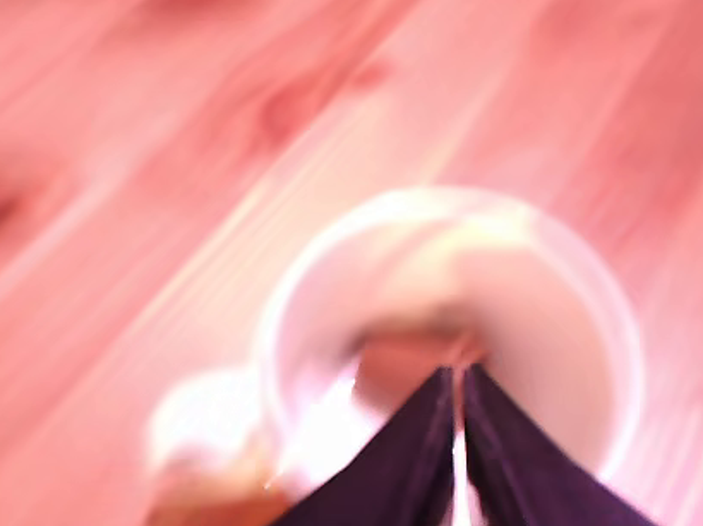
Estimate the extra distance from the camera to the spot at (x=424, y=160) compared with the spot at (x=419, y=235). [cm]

9.6 cm.

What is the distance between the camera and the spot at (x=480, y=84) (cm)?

30.9 cm.

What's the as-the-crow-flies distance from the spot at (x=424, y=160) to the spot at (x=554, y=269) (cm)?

11.4 cm.

